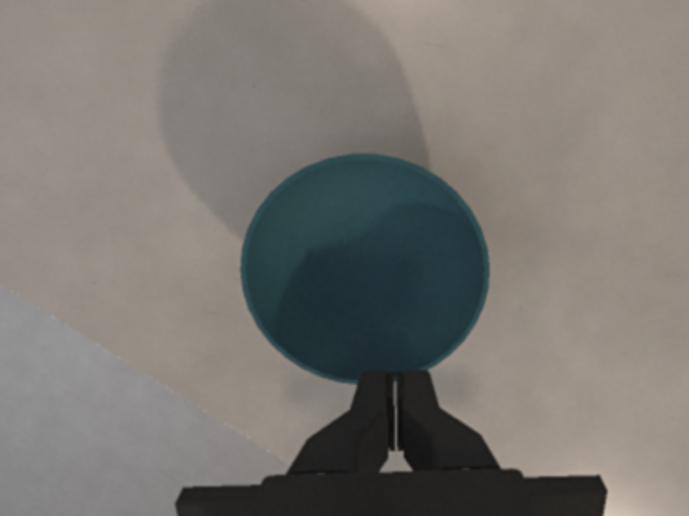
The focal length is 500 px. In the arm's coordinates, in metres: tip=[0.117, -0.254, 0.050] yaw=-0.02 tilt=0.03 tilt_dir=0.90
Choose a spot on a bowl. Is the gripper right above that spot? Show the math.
Bowl: pixel (364, 267)
Where the gripper would land: (393, 256)
Gap right in the image ≈ -0.018 m
Gap up in the image ≈ -0.006 m
Image right, in the arm's axes = (cos(yaw), sin(yaw)) = (cos(-0.02), sin(-0.02)) = (1.000, -0.020)
Image up, in the arm's axes = (-sin(yaw), cos(yaw)) = (0.020, 1.000)
Move = gap right × image right + gap up × image up = -0.018 × (1.000, -0.020) + (-0.006) × (0.020, 1.000) = (-0.018, -0.006) m
New position = tip + move = (0.117, -0.254) + (-0.018, -0.006) = (0.099, -0.260) m
Length of the move = √((-0.018)² + (-0.006)²) = 0.019 m
Lined up (within 0.02 m)? 0.019 < 0.02, so yes
